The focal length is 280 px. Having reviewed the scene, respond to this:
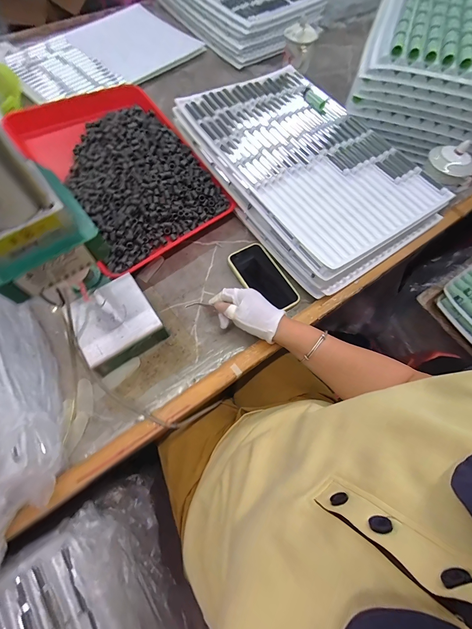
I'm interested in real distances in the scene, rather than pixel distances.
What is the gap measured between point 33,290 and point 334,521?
305 mm

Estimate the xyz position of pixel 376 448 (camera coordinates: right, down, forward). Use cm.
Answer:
(10.9, 10.4, 22.1)

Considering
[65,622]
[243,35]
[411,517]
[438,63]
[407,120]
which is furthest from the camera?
[243,35]

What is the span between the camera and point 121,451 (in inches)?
15.54

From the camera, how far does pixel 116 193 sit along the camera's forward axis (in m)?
0.55

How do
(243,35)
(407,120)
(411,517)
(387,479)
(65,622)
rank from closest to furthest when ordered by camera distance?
1. (411,517)
2. (387,479)
3. (65,622)
4. (407,120)
5. (243,35)

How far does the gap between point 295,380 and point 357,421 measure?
0.932 ft

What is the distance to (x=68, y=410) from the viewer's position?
434mm

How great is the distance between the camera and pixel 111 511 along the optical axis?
525 millimetres

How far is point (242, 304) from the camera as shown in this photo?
1.430 feet

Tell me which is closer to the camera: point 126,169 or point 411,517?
point 411,517

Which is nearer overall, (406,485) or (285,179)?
(406,485)

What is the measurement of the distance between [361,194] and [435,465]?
1.598 feet

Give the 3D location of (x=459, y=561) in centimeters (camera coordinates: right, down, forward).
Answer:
(10.6, 11.7, 13.5)

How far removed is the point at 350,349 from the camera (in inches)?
16.76

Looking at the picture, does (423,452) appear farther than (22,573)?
No

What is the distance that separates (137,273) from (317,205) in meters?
0.35

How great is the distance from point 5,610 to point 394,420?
1.688 feet

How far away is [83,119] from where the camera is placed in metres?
0.61

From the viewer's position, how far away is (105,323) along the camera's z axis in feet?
1.47

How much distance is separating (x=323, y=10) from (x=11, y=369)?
1272 mm

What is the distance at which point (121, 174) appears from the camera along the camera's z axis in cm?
56.9

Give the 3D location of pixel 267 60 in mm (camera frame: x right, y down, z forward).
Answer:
(92, -747, 835)
